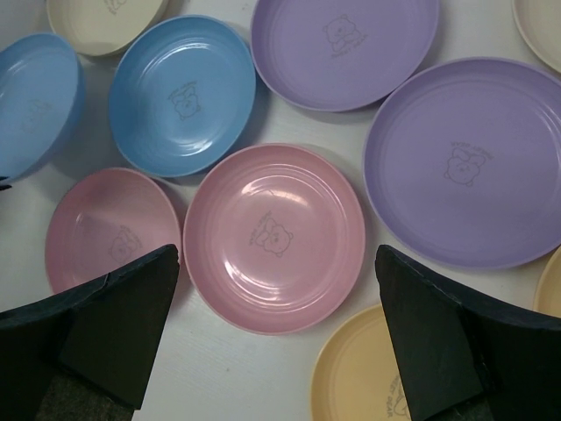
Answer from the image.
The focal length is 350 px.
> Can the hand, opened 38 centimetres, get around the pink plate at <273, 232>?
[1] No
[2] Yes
2
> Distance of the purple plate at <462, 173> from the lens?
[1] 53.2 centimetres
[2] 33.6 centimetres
2
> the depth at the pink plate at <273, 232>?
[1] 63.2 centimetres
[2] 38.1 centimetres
2
